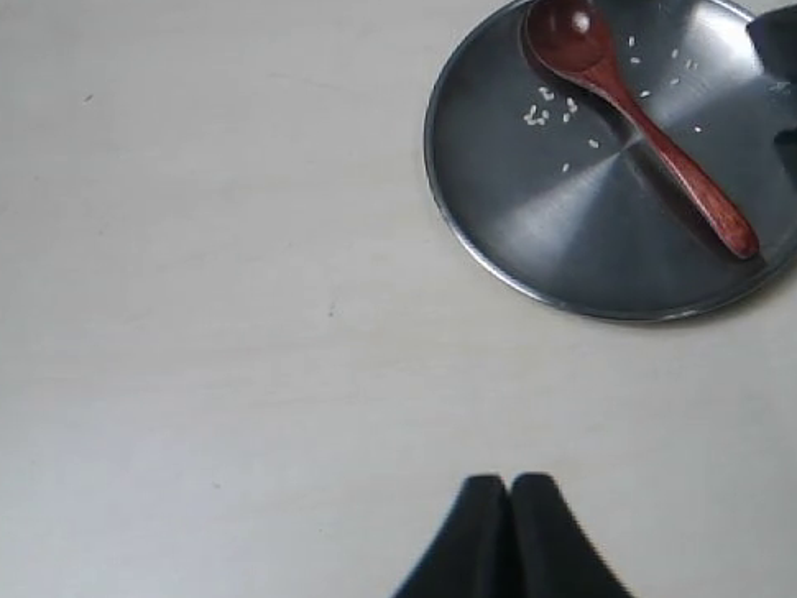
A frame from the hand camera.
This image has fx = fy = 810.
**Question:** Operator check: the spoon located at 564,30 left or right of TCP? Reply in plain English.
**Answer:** Relative to the end effector, the spoon located at 564,30 falls on the right.

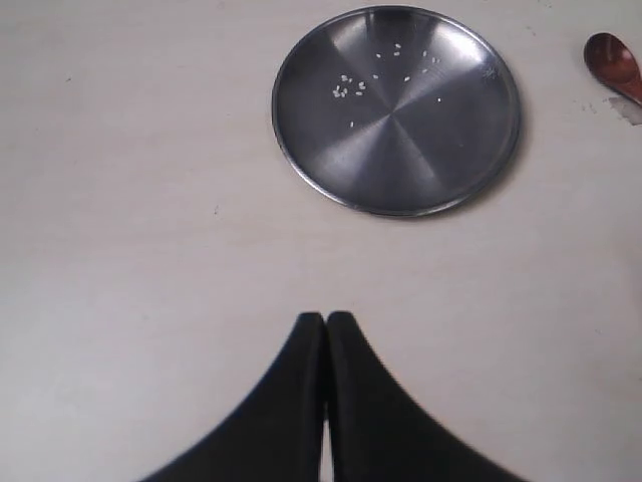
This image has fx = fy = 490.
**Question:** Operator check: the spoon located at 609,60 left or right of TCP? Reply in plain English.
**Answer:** Relative to the end effector, the spoon located at 609,60 falls on the right.

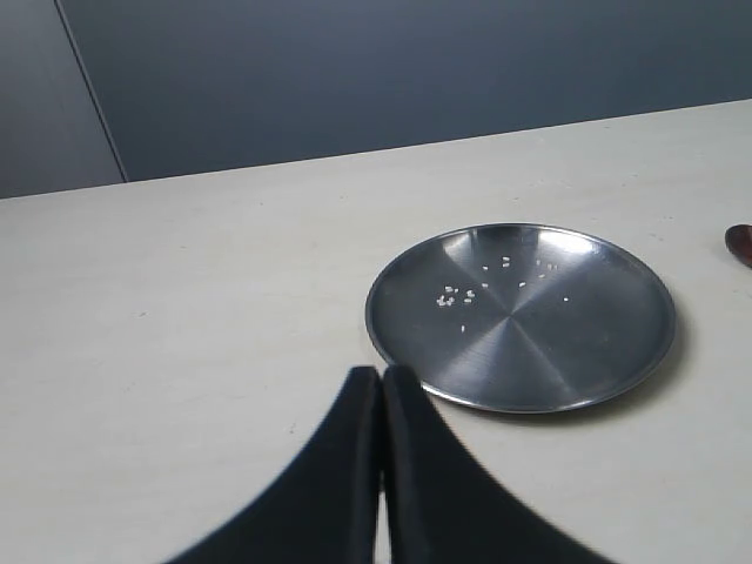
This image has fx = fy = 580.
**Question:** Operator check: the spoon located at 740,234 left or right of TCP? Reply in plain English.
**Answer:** Relative to the end effector, the spoon located at 740,234 falls on the right.

